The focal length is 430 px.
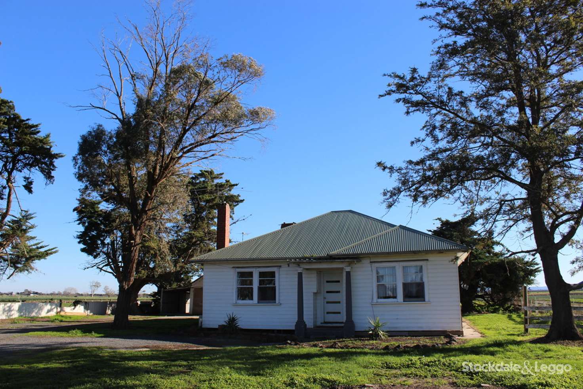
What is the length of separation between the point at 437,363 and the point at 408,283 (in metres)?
6.94

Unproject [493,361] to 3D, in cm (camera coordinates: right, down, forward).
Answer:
(419, 347, 903)

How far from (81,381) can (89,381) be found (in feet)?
0.55

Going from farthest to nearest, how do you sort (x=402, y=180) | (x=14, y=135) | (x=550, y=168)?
(x=14, y=135) > (x=402, y=180) > (x=550, y=168)

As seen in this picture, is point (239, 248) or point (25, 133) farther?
point (25, 133)

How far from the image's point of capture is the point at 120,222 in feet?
91.5

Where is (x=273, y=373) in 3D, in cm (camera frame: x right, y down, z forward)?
(-36, 355, 863)

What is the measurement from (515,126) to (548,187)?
1.85m

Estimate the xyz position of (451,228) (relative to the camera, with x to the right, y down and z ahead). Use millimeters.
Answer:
(11220, 2377, 30516)

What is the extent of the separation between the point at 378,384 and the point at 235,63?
17870mm

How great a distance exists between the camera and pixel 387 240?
16.9m

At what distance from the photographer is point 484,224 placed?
41.1 ft

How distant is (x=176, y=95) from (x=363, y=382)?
57.9 feet

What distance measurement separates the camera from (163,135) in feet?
69.2

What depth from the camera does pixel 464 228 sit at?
12969 millimetres

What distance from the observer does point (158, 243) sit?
2339 centimetres

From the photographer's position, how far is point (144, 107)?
2130cm

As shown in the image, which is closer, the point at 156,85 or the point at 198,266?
the point at 156,85

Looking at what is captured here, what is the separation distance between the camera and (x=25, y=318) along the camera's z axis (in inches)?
1286

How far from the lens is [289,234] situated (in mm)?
20156

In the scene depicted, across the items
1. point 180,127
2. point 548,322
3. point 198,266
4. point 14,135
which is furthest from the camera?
point 198,266

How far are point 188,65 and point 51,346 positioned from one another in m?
14.1

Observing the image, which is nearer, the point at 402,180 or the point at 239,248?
the point at 402,180
